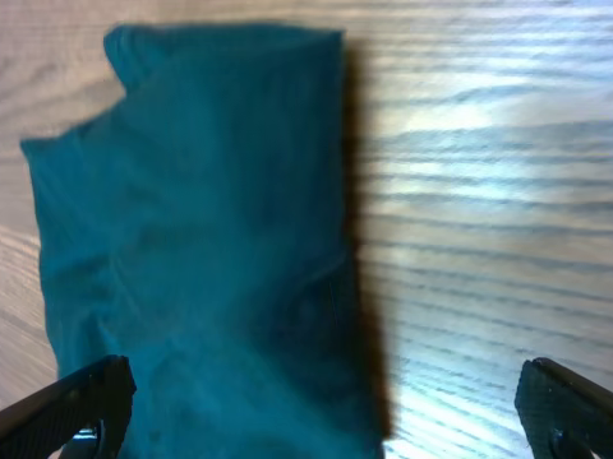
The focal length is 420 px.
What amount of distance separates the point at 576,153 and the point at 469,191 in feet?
0.115

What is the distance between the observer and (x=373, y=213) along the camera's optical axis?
6.58 inches

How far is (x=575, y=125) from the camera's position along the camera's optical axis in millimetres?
127

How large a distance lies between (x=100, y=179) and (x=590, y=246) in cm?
17.7

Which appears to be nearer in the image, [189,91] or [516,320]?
[189,91]

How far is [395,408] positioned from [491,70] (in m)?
0.140

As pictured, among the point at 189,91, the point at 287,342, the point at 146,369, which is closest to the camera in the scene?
the point at 189,91

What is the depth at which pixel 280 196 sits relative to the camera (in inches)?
5.08

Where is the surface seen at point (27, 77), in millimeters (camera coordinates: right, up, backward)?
(-178, 97, -270)

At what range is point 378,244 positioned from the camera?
0.168 m

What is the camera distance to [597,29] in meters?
0.120

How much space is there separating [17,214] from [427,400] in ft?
0.998

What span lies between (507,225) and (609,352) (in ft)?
0.175

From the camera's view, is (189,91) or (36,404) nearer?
(36,404)

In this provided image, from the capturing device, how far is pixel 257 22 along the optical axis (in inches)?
7.01

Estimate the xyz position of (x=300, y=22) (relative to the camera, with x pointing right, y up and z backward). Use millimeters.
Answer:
(-2, 84, -168)

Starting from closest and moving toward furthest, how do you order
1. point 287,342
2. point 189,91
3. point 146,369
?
point 189,91
point 287,342
point 146,369

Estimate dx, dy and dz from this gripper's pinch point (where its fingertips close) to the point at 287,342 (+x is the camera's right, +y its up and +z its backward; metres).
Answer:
(-0.010, -0.004, -0.048)

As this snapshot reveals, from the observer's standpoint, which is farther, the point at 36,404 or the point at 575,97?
the point at 575,97

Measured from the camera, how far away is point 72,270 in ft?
0.668

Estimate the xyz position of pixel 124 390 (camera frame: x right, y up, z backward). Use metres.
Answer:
(-0.041, -0.036, -0.094)

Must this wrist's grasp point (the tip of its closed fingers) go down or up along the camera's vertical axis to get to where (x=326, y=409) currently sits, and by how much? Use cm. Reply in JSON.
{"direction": "down", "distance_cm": 3.3}

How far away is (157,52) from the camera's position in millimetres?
166

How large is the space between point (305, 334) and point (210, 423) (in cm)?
6.8

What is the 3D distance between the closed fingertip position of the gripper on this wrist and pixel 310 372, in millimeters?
57

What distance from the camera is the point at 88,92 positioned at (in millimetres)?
242

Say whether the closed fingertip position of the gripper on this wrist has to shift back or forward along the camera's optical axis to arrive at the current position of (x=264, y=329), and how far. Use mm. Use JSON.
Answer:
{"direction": "forward", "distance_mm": 44}
